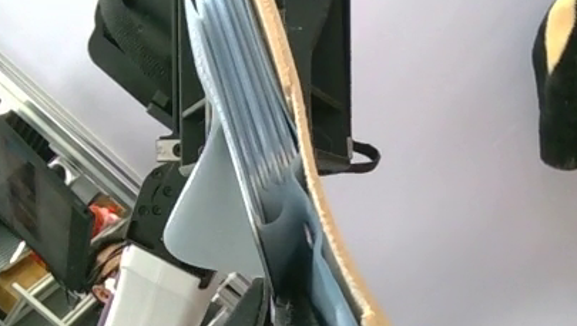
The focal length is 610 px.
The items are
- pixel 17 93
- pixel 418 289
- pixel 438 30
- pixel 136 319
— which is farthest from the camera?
pixel 17 93

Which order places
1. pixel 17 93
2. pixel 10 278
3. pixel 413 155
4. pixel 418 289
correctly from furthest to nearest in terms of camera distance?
pixel 10 278 → pixel 17 93 → pixel 418 289 → pixel 413 155

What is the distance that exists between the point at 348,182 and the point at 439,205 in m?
0.102

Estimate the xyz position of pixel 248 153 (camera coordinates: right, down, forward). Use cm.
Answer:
(-0.8, -0.2, 12.1)

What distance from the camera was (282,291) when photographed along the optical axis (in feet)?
0.418

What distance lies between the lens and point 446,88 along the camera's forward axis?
0.608 m

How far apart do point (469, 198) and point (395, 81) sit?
0.146 meters

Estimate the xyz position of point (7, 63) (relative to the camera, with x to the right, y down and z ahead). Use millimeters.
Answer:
(-344, -121, 771)

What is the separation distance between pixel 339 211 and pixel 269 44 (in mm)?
581

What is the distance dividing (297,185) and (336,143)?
12.1 cm

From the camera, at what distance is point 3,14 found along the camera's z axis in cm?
74.9

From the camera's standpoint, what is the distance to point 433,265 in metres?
0.682

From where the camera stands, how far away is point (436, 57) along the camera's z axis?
1.971 feet

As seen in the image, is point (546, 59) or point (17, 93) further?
point (17, 93)

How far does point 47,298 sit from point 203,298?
4304 mm

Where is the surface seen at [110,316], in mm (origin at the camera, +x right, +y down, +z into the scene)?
(-108, 94, 370)

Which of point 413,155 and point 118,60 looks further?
point 413,155

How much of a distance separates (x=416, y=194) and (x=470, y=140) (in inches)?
3.27

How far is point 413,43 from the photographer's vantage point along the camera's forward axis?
603mm

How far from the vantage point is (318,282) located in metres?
0.117

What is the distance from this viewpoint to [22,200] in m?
0.729

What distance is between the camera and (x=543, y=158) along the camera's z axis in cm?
54.5

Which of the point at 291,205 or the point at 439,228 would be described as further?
the point at 439,228
